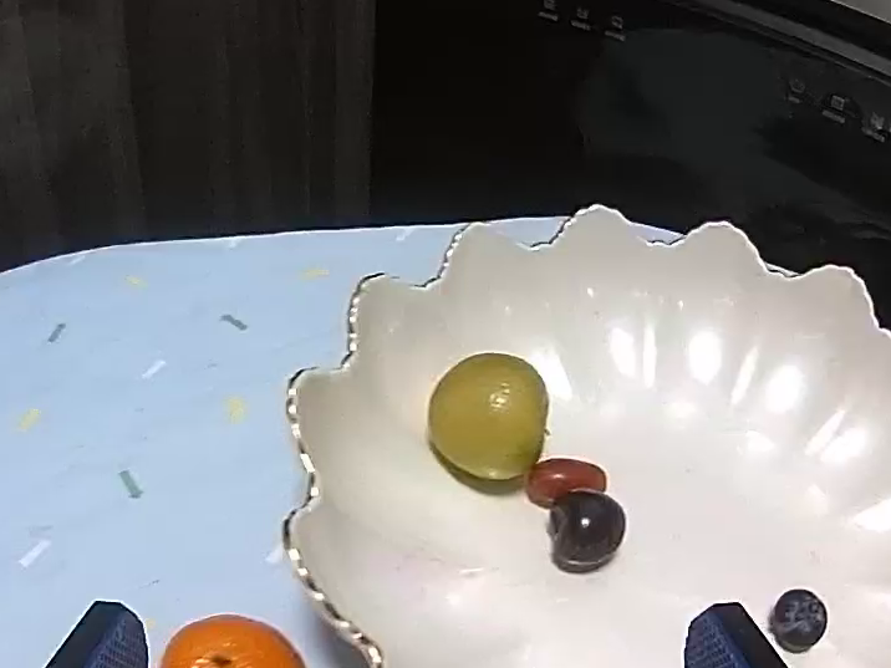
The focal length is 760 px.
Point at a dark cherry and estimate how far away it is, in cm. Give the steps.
Location: (586, 526)
Endpoints: (587, 490), (587, 571)
Span in pixels = 571 - 490 = 81 px
Physical span ~ 2.9 cm
Depth = focal length * physical span / span in pixels = 760 * 2.9 / 81 = 27.2 cm
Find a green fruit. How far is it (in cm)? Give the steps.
Location: (489, 408)
Endpoints: (481, 479), (494, 353)
Span in pixels = sqrt((494 - 481)**2 + (479 - 353)**2) = 127 px
Physical span ~ 4.7 cm
Depth = focal length * physical span / span in pixels = 760 * 4.7 / 127 = 28.1 cm
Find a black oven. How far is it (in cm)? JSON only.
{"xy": [656, 49], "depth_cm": 45.7}
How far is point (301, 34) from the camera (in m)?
0.612
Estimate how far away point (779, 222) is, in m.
0.462
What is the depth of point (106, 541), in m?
0.276
